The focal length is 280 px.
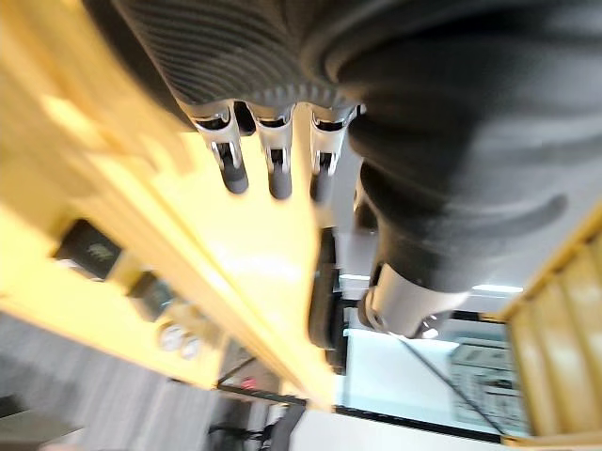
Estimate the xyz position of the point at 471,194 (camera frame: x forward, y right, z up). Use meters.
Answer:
(0.060, 0.034, 0.009)

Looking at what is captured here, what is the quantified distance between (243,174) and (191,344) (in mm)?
1005

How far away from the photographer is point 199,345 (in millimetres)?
1102

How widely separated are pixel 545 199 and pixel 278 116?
0.294 ft

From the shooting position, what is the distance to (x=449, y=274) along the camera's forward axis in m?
0.089

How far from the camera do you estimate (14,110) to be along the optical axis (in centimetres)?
11.9

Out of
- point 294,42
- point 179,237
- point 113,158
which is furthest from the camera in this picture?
point 179,237

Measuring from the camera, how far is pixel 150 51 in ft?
0.241

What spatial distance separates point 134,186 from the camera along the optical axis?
0.155m

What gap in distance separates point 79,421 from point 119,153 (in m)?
1.079

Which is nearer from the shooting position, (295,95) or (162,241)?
(295,95)

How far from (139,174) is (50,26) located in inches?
2.72

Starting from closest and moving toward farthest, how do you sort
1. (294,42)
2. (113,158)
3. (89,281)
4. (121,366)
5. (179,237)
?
(294,42) < (113,158) < (179,237) < (89,281) < (121,366)

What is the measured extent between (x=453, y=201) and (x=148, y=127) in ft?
0.506

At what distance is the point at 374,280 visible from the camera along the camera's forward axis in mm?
160

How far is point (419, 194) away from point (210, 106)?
7.3 cm

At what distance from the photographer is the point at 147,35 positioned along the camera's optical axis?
0.224 feet

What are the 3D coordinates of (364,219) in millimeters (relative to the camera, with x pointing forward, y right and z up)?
(163, 31, 11)

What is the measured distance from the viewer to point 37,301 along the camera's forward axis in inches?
21.05

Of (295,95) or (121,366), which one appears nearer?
(295,95)

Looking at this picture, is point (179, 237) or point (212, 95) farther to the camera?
point (179, 237)

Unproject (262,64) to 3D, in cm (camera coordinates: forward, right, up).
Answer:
(7.3, -1.3, 4.5)

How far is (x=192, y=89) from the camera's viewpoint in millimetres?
83
